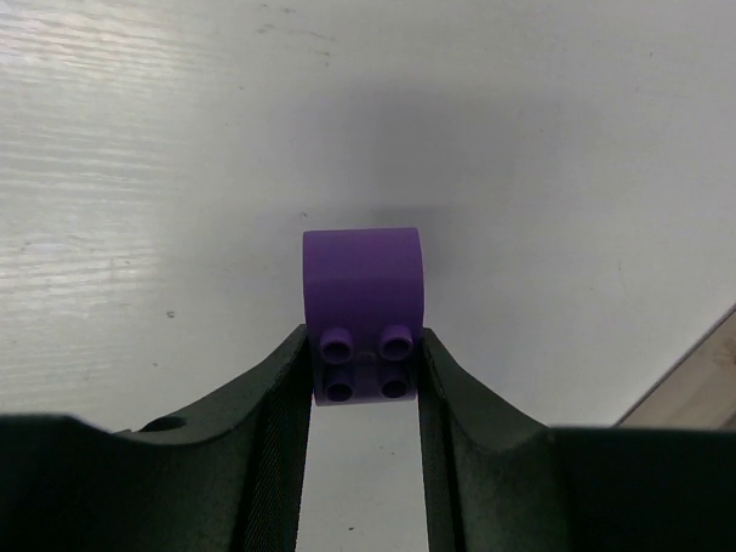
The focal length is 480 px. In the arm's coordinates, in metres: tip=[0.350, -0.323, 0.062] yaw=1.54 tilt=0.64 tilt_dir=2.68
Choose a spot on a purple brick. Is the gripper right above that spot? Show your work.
Purple brick: at (361, 278)
Going straight down, the gripper lands at: (367, 334)
Offset right in the picture ≈ -0.006 m
Offset up in the picture ≈ 0.024 m
Picture right, in the arm's axes = (cos(yaw), sin(yaw)) = (cos(1.54), sin(1.54)) = (0.031, 1.000)
Picture up, in the arm's axes = (-sin(yaw), cos(yaw)) = (-1.000, 0.031)
Move = offset right · picture right + offset up · picture up = -0.006 · (0.031, 1.000) + 0.024 · (-1.000, 0.031) = (-0.024, -0.005) m
New position = tip + move = (0.350, -0.323) + (-0.024, -0.005) = (0.326, -0.328) m
Length of the move = √((-0.024)² + (-0.005)²) = 0.025 m
Lined up (within 0.02 m)? 0.025 ≥ 0.02, so no
